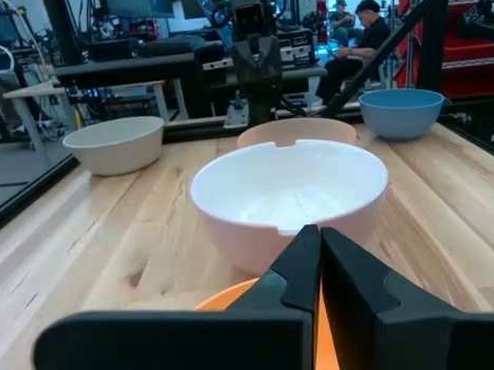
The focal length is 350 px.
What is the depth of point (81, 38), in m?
1.065
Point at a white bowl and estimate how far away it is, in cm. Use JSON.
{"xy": [115, 146], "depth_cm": 55.7}
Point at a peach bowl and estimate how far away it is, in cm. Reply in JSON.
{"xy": [285, 131], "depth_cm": 59.0}
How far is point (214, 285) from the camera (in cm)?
33.1
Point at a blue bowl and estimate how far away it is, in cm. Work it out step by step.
Position in the image: (401, 111)
Endpoints: (362, 114), (438, 114)
Apparent size = 438 - 362 = 76 px
Physical size ≈ 12.9 cm
Depth = focal length × physical size / apparent size = 350 × 12.9 / 76 = 59.4 cm
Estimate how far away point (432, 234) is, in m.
0.373
